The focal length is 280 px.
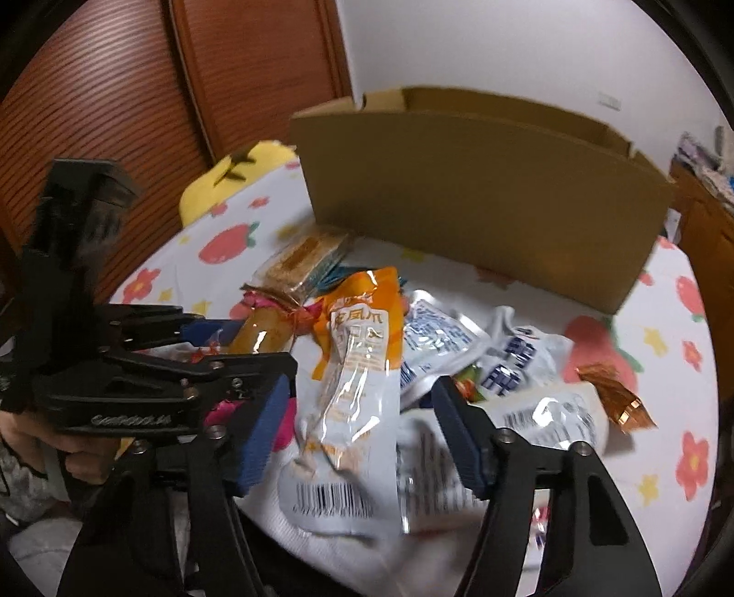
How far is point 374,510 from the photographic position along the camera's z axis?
0.109m

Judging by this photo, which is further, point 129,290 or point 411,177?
point 129,290

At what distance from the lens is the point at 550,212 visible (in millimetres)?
148

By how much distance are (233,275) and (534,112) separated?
41.2 cm

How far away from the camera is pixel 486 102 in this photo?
277 mm

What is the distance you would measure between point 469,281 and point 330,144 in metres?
0.159

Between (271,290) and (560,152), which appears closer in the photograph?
(560,152)

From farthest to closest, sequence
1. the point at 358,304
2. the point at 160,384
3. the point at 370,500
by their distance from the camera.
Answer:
the point at 358,304 > the point at 370,500 > the point at 160,384

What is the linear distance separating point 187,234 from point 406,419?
37.7cm

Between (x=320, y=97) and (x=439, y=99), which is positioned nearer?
(x=439, y=99)

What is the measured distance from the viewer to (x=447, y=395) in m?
0.099

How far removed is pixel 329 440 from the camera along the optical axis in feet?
0.414

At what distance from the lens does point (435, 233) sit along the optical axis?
0.720ft

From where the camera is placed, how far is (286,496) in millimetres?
122

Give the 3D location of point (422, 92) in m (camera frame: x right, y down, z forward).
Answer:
(0.091, -0.305, 0.314)

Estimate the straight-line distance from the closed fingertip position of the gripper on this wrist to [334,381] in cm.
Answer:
2.8

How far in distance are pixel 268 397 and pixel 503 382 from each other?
0.119 metres

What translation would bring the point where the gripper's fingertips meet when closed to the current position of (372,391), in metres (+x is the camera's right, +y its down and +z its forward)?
(0.005, 0.008, 0.013)

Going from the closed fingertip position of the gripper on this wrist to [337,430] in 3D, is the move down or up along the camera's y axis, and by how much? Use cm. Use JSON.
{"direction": "down", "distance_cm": 2.5}

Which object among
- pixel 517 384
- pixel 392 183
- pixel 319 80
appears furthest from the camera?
pixel 319 80

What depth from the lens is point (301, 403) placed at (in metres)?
0.161

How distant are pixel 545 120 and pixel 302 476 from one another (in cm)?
44.1

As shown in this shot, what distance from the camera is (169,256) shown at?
12.26 inches

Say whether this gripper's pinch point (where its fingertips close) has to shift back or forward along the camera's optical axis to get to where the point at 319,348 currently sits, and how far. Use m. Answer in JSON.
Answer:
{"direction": "forward", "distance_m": 0.058}

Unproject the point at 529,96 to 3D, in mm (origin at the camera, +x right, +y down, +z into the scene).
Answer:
(1137, -1394, 1246)

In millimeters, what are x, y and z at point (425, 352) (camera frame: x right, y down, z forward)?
(37, 27, 156)

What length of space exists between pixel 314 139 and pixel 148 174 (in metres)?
0.698
